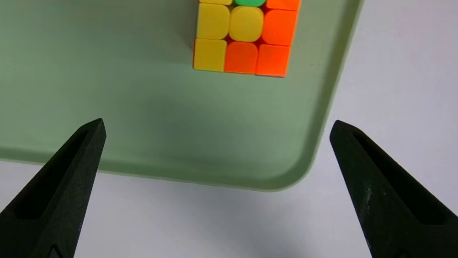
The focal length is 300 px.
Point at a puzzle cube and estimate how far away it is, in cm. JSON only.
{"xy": [247, 22], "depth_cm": 16.9}
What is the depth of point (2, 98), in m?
0.249
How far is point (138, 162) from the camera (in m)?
0.268
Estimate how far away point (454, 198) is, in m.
0.271
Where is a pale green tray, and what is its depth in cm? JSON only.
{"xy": [79, 82], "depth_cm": 24.2}
